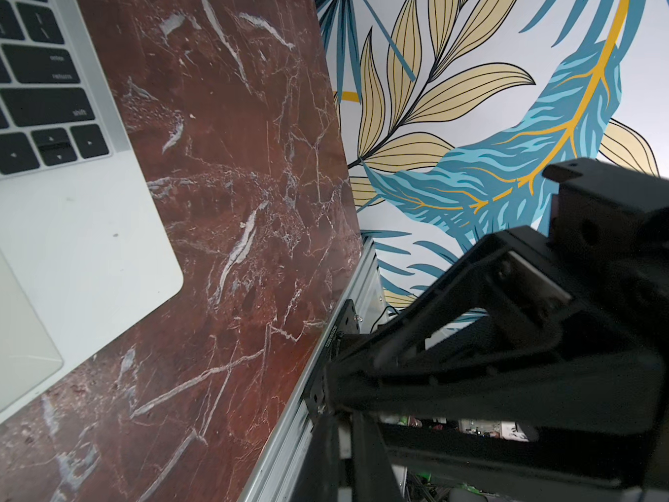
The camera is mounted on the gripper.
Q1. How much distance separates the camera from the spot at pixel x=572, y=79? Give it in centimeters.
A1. 52.2 centimeters.

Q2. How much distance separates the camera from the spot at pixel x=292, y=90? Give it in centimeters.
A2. 44.6 centimeters.

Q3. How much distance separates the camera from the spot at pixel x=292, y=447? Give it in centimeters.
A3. 38.9 centimeters.

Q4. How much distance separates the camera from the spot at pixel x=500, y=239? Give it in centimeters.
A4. 11.6 centimeters.

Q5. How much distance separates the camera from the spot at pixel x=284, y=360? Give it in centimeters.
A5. 38.6 centimeters.

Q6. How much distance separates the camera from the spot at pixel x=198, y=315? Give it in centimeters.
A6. 27.2 centimeters.

